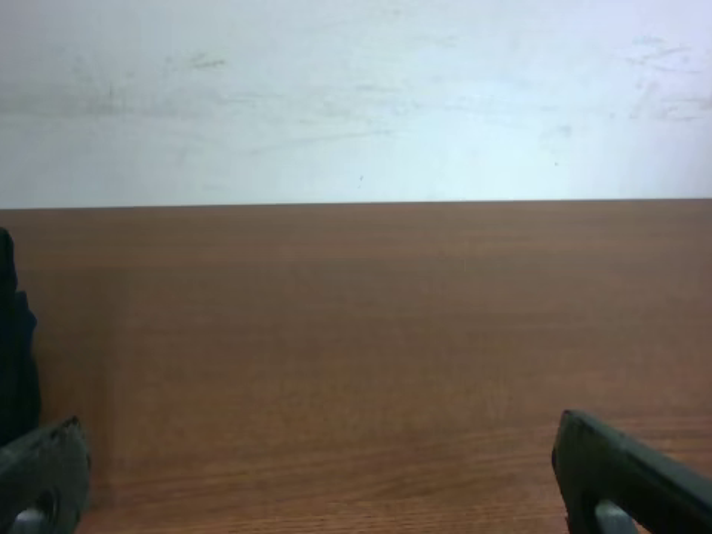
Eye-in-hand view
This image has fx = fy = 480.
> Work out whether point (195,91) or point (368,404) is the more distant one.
As for point (195,91) and point (368,404), the farther away is point (195,91).
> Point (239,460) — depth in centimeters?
Point (239,460) has a depth from the camera of 28.6 cm.
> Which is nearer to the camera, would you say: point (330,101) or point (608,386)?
The nearer to the camera, of point (330,101) and point (608,386), is point (608,386).
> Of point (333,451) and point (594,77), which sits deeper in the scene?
Of point (333,451) and point (594,77), the one with the larger depth is point (594,77).
